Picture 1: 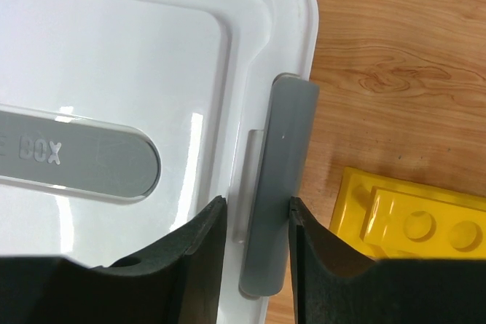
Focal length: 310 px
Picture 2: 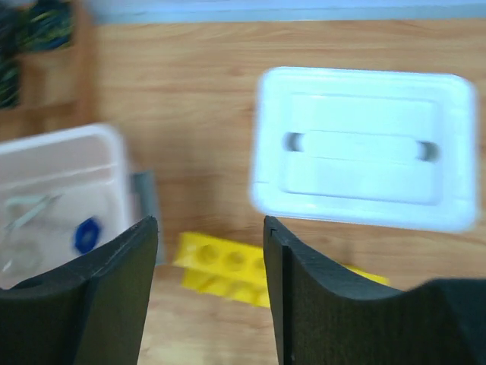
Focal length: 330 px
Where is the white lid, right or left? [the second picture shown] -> Right
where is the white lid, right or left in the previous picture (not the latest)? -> Left
